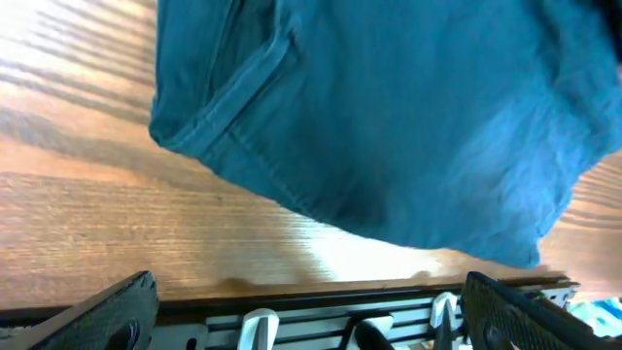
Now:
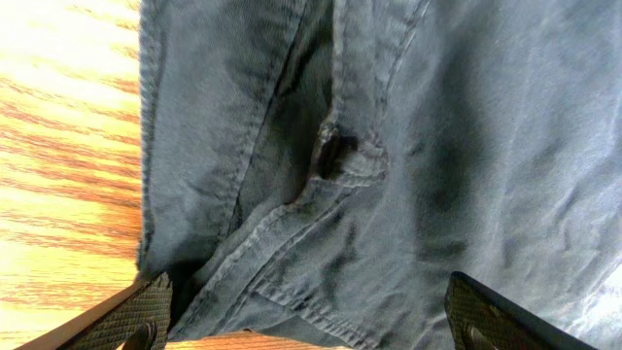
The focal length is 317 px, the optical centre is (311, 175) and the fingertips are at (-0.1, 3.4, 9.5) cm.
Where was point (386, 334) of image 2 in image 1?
[316, 199]
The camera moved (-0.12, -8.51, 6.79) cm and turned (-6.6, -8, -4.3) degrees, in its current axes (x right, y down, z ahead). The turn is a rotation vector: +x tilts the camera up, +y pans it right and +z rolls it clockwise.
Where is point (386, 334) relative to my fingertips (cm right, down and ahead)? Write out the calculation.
In image 1: (316, 199)
Lens distortion: small
Corrected for the turn = (316, 199) rotated by (6.6, 8, 4.3) degrees = (360, 164)
Shift in y = 164 - 334 = -170 px
Pixels from centre = 164 - 175 = -11 px
Depth = (focal length * move down - pixels from centre * move ahead) / shift = (317 * (-8.51) - (-11) * 6.79) / (-170) = (-2697.67 - (-74.69)) / (-170) = -2622.98 / (-170) = 15.4 cm
Right of the camera = (x - centre x) * depth / focal length = (386 - 311) * 15.4 / 317 = 3.6 cm
Down from the camera = (y - centre y) * depth / focal length = (334 - 175) * 15.4 / 317 = 7.7 cm
From the fingertips = (right, down, depth) - fingertips = (3.6, 7.7, 15.4) - (-0.1, 3.4, 9.5) = (3.7, 4.3, 5.9) cm
Between the fingers? no
